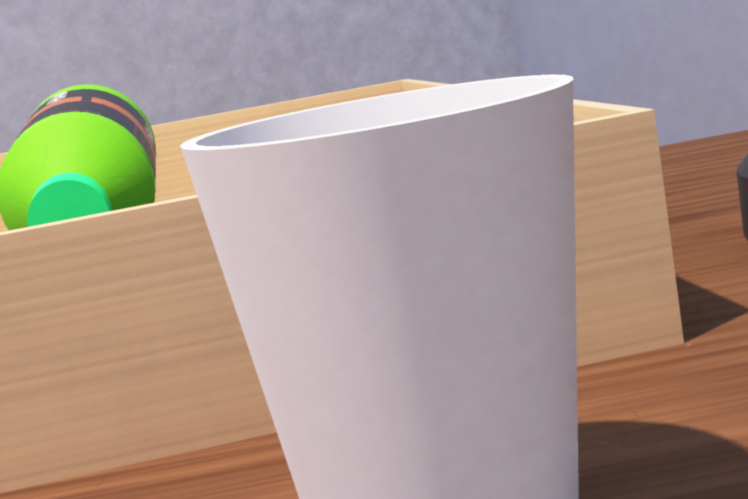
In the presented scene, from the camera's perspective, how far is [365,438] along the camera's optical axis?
0.765ft

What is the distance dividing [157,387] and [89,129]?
0.518 ft

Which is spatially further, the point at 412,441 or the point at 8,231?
the point at 8,231

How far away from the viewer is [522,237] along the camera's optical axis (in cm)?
22.7

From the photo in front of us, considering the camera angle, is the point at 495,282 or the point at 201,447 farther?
the point at 201,447

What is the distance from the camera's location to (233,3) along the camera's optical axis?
3818mm

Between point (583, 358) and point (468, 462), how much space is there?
0.153 metres

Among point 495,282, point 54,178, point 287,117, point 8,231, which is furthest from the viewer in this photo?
point 54,178

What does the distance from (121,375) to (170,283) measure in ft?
0.101

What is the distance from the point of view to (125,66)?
366.9 cm

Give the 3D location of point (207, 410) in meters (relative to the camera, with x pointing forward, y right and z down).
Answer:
(0.362, -0.050, 0.048)

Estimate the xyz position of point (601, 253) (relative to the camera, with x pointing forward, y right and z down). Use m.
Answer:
(0.375, 0.070, 0.001)

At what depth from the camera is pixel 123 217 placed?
349mm

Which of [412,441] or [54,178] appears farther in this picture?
[54,178]

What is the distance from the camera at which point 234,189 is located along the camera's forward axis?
0.227 m

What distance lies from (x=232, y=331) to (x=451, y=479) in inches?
5.50

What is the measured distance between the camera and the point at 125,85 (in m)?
3.675

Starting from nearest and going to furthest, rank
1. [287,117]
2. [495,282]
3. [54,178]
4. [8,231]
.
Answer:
1. [495,282]
2. [287,117]
3. [8,231]
4. [54,178]

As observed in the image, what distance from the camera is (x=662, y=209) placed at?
0.375 m

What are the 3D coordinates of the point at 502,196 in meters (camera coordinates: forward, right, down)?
(0.222, 0.024, -0.010)

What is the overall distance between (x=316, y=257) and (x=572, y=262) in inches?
2.21

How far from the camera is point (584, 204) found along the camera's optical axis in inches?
14.61

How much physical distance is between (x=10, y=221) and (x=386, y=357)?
0.978 feet
